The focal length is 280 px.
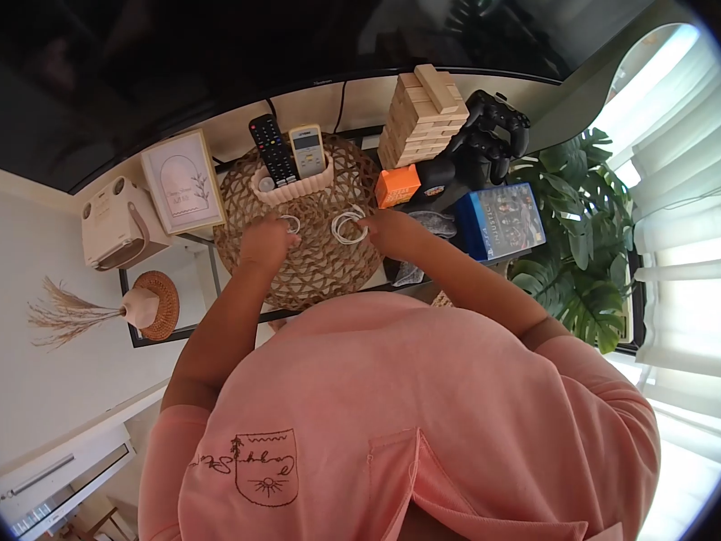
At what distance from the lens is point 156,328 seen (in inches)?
19.61

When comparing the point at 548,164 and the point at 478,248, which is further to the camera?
the point at 548,164

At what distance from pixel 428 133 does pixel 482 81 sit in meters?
0.357

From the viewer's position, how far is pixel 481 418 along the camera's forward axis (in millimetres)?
149

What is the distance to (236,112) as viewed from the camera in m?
0.427

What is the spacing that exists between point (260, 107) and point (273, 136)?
9.0 cm

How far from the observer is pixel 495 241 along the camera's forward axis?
491 mm

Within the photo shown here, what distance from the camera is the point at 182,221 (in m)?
0.494

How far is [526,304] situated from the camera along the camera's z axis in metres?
0.320

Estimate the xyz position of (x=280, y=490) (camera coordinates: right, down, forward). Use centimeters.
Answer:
(-4.5, 12.8, 11.8)

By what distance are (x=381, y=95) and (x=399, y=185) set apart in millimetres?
195

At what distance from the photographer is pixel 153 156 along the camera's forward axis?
0.398m

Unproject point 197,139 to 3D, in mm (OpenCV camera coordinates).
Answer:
(-299, -244, 405)

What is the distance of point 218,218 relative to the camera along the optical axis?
503 mm

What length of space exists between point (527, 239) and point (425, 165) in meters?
0.261

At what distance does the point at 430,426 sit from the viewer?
0.151 meters

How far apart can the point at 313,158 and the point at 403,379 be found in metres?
0.423

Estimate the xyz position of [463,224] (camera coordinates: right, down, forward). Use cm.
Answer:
(21.5, -9.6, 54.4)

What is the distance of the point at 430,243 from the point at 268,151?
0.308 meters
